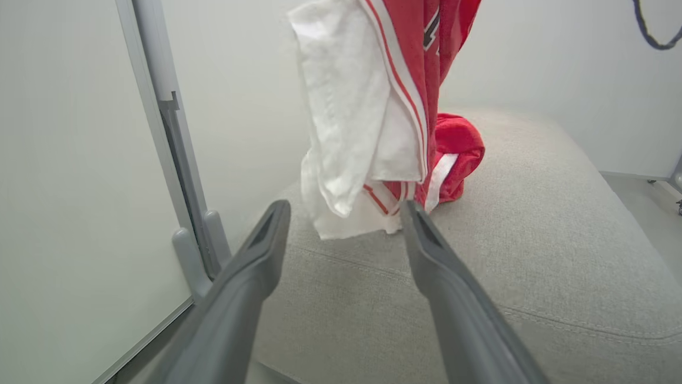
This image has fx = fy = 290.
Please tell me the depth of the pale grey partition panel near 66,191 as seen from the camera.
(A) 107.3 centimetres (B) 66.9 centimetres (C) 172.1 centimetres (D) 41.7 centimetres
D
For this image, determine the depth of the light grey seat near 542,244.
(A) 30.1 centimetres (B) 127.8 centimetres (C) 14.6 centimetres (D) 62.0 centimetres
A
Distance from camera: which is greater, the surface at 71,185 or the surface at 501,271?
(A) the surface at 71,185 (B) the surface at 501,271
A
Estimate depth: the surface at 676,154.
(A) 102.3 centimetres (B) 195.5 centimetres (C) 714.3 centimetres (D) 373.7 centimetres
A
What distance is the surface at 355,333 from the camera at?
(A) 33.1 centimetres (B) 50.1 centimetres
A
